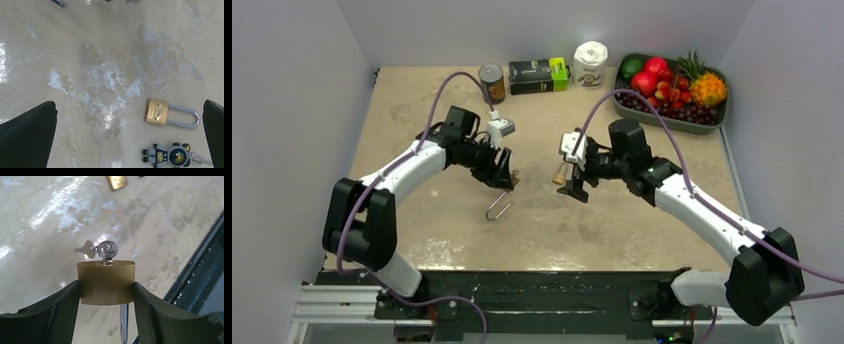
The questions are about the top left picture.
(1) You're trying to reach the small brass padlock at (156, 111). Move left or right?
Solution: Relative to the gripper, the small brass padlock at (156, 111) is on the right.
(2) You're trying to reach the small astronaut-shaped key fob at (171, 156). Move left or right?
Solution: Relative to the gripper, the small astronaut-shaped key fob at (171, 156) is on the right.
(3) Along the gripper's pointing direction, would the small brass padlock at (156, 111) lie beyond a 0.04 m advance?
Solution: Yep.
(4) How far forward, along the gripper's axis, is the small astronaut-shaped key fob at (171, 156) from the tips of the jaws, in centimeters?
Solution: The remaining forward travel before the fingers are even with the small astronaut-shaped key fob at (171, 156) is 3.6 cm.
